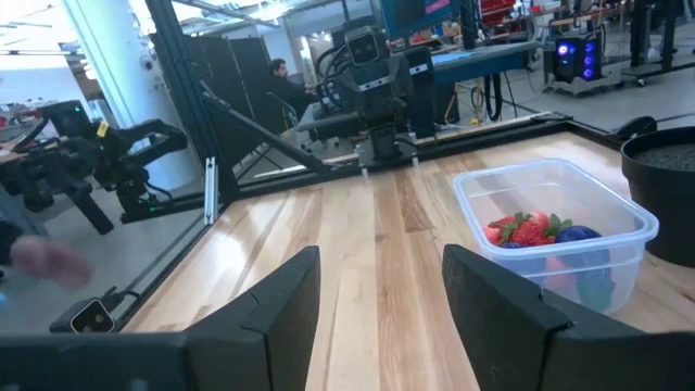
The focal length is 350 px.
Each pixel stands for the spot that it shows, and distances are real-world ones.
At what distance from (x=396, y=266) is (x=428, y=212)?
0.451 feet

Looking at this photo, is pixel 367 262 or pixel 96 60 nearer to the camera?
pixel 367 262

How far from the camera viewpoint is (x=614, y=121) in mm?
3151

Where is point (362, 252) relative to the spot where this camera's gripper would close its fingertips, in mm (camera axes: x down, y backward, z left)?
(53, -360, -7)

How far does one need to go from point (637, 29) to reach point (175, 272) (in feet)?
17.210

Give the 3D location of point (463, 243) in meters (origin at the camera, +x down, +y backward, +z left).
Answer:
(0.055, -0.430, -0.139)

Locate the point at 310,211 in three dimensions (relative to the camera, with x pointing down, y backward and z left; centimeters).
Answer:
(2.3, -63.9, 7.0)

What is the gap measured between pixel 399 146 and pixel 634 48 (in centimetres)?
480.4

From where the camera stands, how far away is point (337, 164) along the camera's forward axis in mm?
777

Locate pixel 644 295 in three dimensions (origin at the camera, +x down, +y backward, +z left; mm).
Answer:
(82, -295, -250)

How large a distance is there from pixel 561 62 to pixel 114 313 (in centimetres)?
534.7

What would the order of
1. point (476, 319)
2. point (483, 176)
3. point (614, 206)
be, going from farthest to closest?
1. point (483, 176)
2. point (614, 206)
3. point (476, 319)

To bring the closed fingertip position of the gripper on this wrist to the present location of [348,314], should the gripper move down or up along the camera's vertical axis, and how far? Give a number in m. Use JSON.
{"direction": "down", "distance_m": 0.101}

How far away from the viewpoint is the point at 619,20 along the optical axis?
14.219ft

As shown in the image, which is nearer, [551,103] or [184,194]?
[184,194]

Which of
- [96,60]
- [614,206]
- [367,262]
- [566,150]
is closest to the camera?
[614,206]

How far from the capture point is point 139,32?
3722 millimetres

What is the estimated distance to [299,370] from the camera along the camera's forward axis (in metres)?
0.080

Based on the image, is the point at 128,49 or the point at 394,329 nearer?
the point at 394,329

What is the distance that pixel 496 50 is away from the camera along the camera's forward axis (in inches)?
43.22

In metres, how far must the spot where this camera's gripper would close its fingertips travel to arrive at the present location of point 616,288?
0.248

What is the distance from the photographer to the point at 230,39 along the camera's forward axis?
13.660 feet

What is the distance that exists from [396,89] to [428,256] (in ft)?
0.810

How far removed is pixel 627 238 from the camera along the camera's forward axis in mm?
236

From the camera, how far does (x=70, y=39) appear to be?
3.802 m

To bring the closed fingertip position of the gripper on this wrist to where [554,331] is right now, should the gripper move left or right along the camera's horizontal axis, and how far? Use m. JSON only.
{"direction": "right", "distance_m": 0.023}

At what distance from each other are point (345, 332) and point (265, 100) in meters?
4.497
